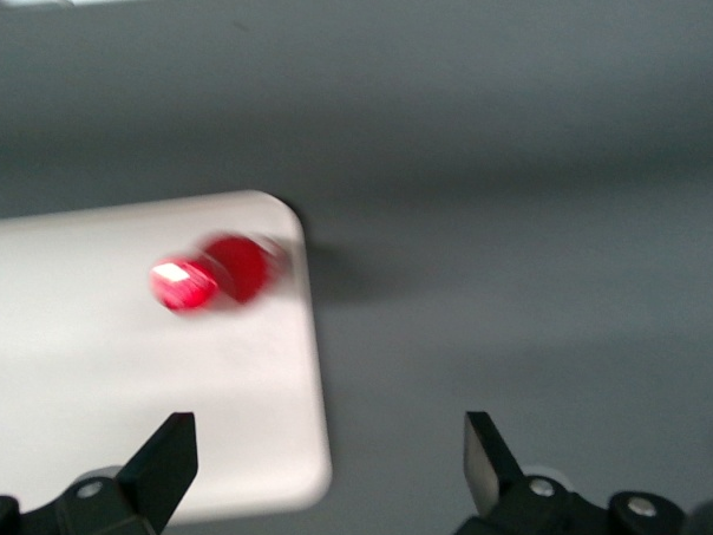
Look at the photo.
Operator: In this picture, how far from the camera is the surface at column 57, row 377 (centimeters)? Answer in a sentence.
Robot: The distance from the camera to the surface at column 57, row 377 is 38.5 centimeters.
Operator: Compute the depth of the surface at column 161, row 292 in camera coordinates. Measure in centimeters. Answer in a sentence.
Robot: Relative to the camera, the surface at column 161, row 292 sits at a depth of 28.8 centimeters.
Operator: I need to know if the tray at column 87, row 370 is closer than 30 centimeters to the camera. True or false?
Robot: false
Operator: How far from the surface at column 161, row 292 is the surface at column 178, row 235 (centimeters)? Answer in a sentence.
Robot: The 3D distance between the surface at column 178, row 235 and the surface at column 161, row 292 comes to 11.0 centimeters.
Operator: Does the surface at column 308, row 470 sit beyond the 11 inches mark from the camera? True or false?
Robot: true
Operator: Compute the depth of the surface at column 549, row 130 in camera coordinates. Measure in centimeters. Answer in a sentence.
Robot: The estimated depth of the surface at column 549, row 130 from the camera is 39.6 centimeters.
